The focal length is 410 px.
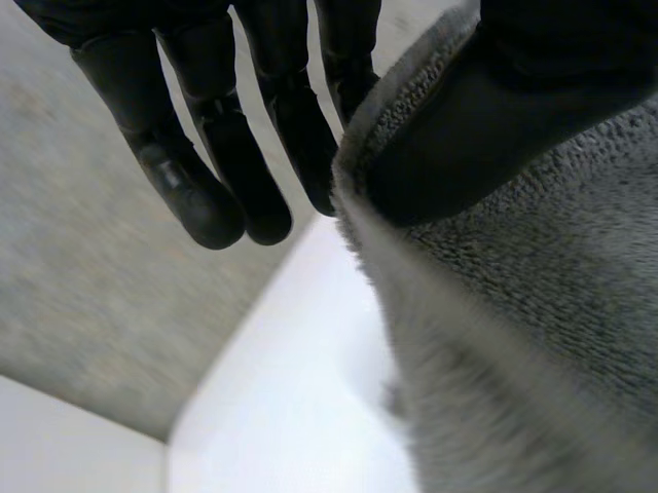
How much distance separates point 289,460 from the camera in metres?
0.332

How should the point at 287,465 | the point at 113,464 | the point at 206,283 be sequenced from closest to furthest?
the point at 287,465, the point at 113,464, the point at 206,283

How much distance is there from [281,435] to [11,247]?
440mm

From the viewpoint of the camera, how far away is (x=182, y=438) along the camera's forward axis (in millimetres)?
570

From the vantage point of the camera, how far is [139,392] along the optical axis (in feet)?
1.986

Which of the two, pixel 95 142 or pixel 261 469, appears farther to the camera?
pixel 95 142

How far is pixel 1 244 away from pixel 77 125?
18.3 cm

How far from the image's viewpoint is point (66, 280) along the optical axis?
55.1 centimetres

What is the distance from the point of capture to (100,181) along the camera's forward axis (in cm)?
54.9

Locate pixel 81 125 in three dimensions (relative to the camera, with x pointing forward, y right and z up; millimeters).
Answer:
(533, -330, 166)

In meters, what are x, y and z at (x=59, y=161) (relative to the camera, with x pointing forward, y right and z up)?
(0.528, -0.358, 0.117)

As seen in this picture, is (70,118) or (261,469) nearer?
(261,469)

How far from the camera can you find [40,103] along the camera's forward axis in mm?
513

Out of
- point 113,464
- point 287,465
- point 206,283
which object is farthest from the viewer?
point 206,283

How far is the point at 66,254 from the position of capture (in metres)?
0.546

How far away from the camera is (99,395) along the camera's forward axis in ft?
1.921

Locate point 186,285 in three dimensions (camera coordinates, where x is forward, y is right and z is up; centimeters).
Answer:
(60.9, -21.7, -5.3)

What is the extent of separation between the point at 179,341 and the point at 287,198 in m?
0.277

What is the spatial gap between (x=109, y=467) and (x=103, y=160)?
39.7 centimetres

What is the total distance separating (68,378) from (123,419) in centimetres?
10.1

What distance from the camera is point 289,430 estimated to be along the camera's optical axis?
0.356 meters

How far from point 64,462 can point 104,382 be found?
13.9 cm

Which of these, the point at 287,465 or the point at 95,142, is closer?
the point at 287,465
